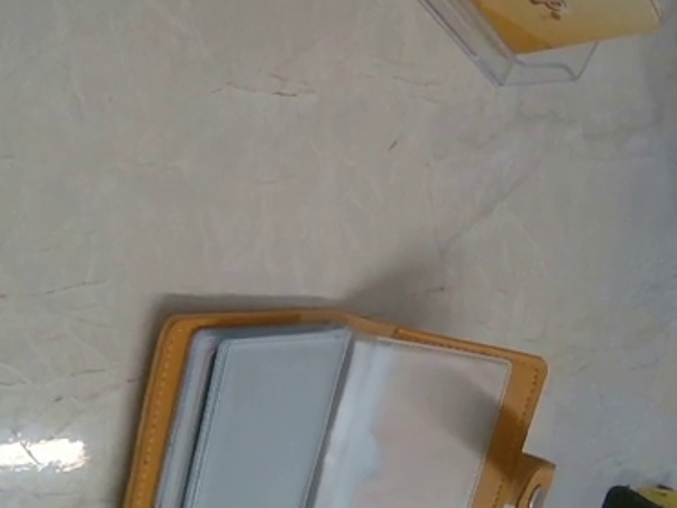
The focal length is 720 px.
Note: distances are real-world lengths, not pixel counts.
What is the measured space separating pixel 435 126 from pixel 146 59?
12.9 centimetres

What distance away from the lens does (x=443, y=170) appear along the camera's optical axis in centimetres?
28.7

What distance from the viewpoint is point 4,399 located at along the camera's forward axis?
0.572 ft

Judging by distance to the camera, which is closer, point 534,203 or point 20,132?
point 20,132

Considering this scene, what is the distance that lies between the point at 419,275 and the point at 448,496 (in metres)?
0.085

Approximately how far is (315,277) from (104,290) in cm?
8.2

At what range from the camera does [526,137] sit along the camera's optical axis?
32.6 cm

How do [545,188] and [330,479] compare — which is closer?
[330,479]

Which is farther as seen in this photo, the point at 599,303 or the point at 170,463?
the point at 599,303

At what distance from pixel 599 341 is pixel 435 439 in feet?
0.715

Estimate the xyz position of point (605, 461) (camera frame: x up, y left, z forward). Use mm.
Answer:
(-144, -182, 521)

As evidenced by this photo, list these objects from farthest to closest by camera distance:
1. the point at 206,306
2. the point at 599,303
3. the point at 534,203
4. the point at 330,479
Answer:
the point at 599,303 > the point at 534,203 > the point at 330,479 > the point at 206,306

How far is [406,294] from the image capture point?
11.50 inches

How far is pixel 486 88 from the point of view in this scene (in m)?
0.294

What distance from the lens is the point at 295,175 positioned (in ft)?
0.752

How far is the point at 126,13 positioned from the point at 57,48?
0.021 m

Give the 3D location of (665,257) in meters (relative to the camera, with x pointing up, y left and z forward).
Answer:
(-0.002, -0.210, 0.494)

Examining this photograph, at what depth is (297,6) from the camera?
0.693ft

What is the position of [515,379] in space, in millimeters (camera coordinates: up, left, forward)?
(-45, -63, 268)

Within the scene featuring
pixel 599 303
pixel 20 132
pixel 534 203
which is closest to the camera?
pixel 20 132

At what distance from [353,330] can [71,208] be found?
117 millimetres

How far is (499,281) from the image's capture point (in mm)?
344

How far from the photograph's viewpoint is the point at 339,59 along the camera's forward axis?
23.0 cm
